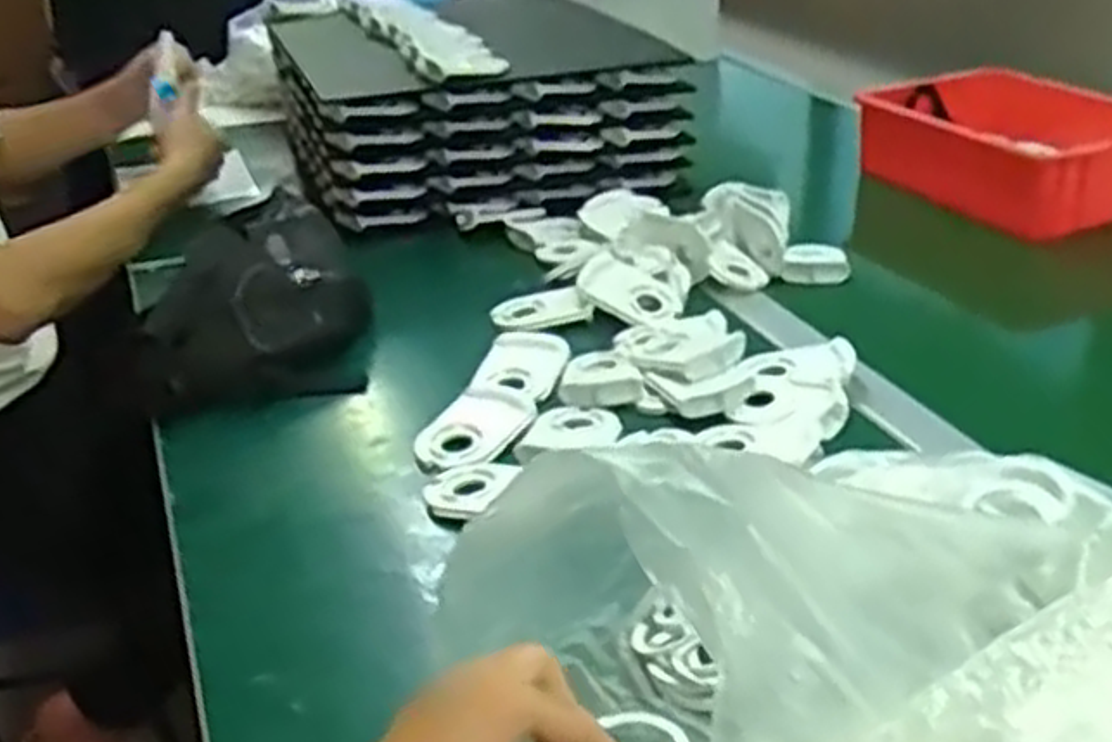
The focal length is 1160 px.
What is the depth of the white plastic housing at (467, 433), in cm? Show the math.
Endpoints: (425, 474), (509, 398)
Real span ≈ 7.5 cm
Span in the image = √((509 - 425)² + (474 - 398)²) = 113 px
Distance from the camera = focal length · real span / span in the image = 1160 · 7.5 / 113 = 77.0 cm
